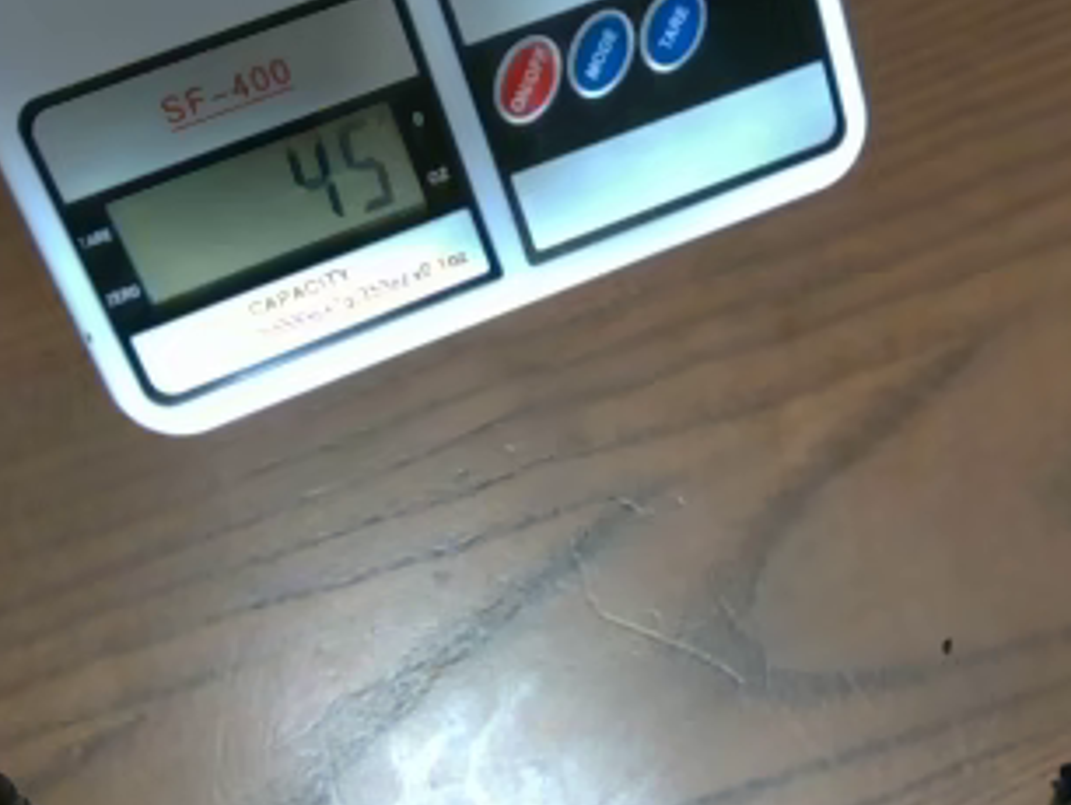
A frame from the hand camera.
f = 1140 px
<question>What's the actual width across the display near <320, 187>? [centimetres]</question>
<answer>About 1.9 centimetres</answer>
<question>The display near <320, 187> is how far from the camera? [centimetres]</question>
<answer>About 19.8 centimetres</answer>
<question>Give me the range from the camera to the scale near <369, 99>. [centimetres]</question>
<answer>About 19.6 centimetres</answer>
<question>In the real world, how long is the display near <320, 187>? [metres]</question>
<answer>About 0.050 metres</answer>
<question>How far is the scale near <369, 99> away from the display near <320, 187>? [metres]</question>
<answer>About 0.017 metres</answer>
